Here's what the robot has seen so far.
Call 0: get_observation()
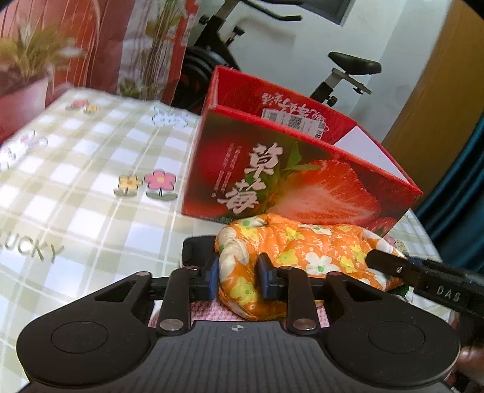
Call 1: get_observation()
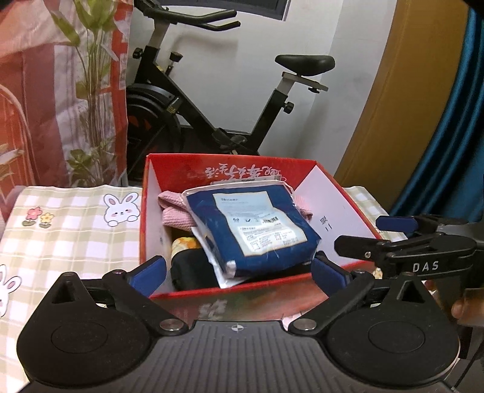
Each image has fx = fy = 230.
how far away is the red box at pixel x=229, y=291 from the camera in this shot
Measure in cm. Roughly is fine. 18 cm.
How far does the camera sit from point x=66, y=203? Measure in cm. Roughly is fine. 36 cm.
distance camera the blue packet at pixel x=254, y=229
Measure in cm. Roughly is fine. 29 cm.
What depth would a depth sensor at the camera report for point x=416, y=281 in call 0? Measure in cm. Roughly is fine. 13 cm.
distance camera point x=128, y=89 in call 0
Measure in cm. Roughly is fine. 61 cm.
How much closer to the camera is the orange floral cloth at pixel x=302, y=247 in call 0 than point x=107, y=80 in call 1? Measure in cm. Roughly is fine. 42 cm.
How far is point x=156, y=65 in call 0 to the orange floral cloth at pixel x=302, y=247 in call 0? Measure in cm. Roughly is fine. 82 cm.
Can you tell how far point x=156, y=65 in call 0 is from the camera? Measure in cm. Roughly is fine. 67 cm.
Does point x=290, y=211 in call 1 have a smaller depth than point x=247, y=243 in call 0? No.
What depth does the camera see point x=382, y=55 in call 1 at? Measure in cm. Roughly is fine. 52 cm.
